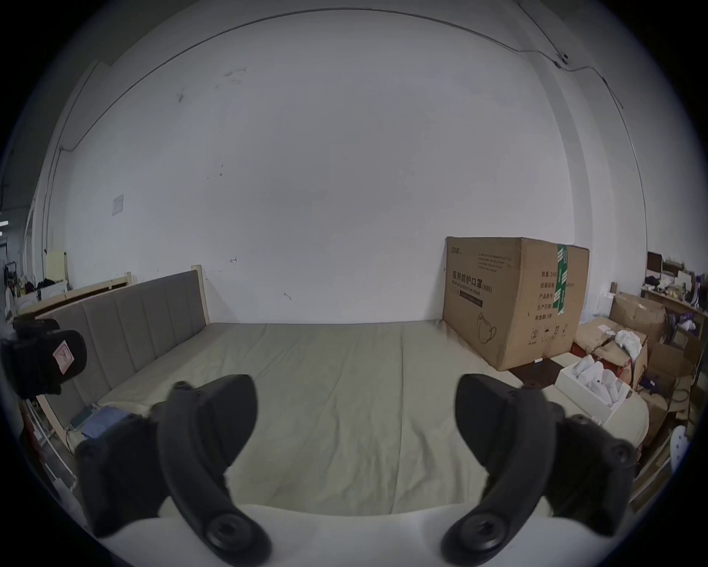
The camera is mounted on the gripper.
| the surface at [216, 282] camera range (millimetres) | 1130 |
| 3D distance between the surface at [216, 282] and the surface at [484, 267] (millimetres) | 1458 |
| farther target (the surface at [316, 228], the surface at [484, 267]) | surface at [316, 228] |
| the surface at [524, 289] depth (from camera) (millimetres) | 565 |
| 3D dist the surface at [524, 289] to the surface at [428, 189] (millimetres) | 762 |
